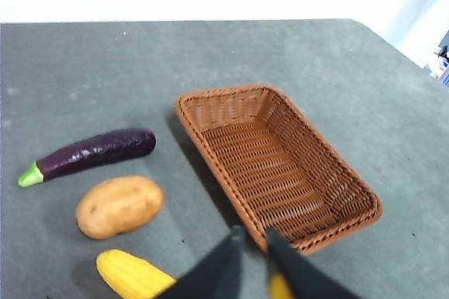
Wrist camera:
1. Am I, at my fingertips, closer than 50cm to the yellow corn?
yep
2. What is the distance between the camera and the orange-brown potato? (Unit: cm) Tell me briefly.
Maybe 37.5cm.
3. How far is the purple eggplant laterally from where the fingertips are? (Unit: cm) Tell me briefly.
Around 20.1cm to the left.
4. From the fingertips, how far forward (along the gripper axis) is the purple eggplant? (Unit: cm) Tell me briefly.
Looks like 30.6cm.
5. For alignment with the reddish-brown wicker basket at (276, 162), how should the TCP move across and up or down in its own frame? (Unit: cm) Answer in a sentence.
The alignment correction needed for the reddish-brown wicker basket at (276, 162) in gripper coordinates is 3.5cm to the right and 11.5cm down.
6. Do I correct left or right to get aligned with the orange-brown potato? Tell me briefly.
Left.
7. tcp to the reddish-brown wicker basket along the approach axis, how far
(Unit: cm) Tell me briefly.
Roughly 40.8cm ahead of the tips.
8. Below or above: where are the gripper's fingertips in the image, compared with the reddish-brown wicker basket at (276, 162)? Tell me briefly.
The gripper's fingertips appear below the reddish-brown wicker basket at (276, 162) in the image.
